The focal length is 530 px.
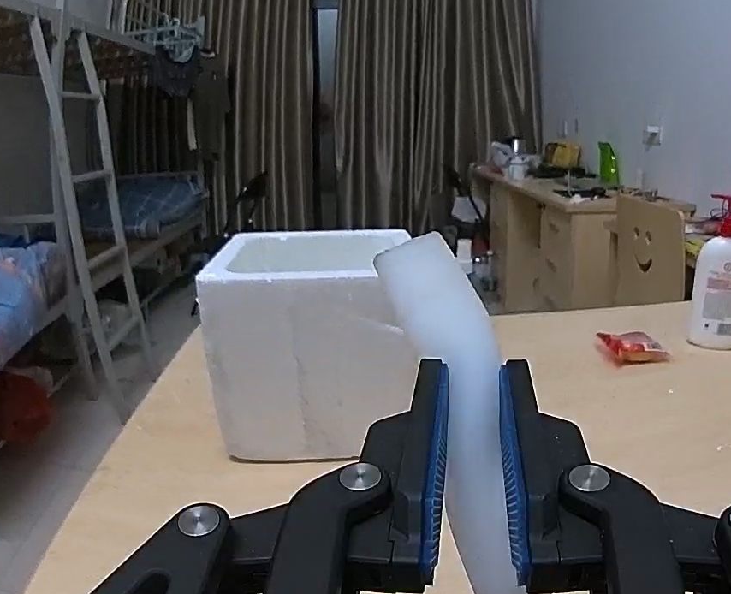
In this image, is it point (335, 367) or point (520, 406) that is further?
point (335, 367)

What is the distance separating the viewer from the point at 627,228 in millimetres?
1271

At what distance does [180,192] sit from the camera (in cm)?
335.5

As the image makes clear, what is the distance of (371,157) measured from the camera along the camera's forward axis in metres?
3.66

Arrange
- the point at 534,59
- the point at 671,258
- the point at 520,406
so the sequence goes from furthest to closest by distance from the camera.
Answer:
the point at 534,59 → the point at 671,258 → the point at 520,406

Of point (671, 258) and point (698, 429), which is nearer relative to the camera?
point (698, 429)

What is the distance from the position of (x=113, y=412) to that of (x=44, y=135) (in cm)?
201.2

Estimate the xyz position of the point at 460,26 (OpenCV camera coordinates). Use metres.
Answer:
(0.633, -1.940, 3.399)

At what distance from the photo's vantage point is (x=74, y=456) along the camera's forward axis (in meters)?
1.57

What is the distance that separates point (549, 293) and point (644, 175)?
2.480ft

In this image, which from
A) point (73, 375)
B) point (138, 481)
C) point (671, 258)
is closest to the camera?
point (138, 481)

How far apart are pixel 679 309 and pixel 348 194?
10.434ft

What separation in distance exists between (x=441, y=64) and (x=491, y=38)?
431 mm

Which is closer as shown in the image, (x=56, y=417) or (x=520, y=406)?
(x=520, y=406)

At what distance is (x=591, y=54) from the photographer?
8.492 ft

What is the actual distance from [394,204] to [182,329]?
1777 millimetres

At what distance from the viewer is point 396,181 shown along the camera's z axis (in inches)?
145.24

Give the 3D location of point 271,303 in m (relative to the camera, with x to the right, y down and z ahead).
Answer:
(-0.068, 0.005, 0.380)

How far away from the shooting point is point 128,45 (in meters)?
2.21

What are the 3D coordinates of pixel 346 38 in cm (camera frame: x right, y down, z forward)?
(-19.4, -180.2, 341.9)

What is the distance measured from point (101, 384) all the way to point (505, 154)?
248.6cm

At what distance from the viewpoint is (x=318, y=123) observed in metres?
3.81

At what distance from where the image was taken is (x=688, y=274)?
103.0 cm
